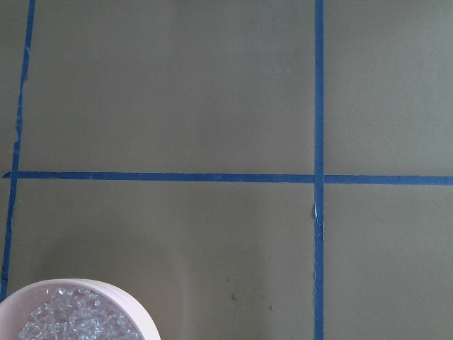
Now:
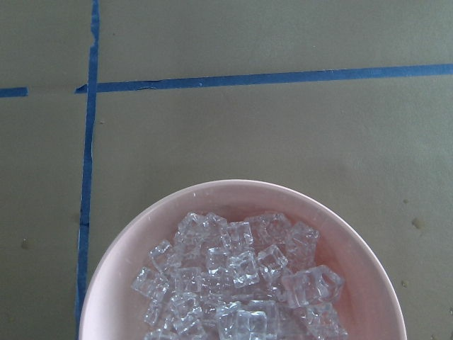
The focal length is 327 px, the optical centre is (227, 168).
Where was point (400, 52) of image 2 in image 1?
[238, 161]
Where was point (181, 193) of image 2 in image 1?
[32, 286]
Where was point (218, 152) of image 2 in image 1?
[99, 231]
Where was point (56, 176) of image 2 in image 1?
out of view
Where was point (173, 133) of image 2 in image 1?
[68, 214]
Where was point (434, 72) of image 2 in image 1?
[261, 180]
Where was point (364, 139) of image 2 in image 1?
[204, 229]
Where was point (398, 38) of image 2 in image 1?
[237, 150]
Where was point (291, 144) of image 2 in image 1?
[152, 229]
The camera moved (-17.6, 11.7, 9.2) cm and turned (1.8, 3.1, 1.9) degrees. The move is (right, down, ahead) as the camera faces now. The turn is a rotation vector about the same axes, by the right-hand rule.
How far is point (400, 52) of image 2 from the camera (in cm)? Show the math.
Same point in image 1: (238, 161)
Lens distortion: small
With the camera's turn undone = (238, 161) rotated by (-1.8, -3.1, -1.9) degrees = (220, 171)
Parallax in x = 220 - 400 = -180 px
Pixels from centre = 220 - 227 = -7 px
Depth = (focal length × move right - pixels from centre × move ahead) / parallax = (327 × (-17.6) - (-7) × 9.2) / (-180) = (-5755.2 - (-64.4)) / (-180) = -5690.8 / (-180) = 31.6 cm
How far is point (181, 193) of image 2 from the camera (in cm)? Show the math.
Same point in image 1: (32, 286)
Lens distortion: small
With the camera's turn undone = (32, 286) rotated by (-1.8, -3.1, -1.9) degrees = (9, 309)
Parallax in x = 9 - 181 = -172 px
Pixels from centre = 9 - 227 = -218 px
Depth = (focal length × move right - pixels from centre × move ahead) / parallax = (327 × (-17.6) - (-218) × 9.2) / (-172) = (-5755.2 - (-2005.6)) / (-172) = -3749.6 / (-172) = 21.8 cm
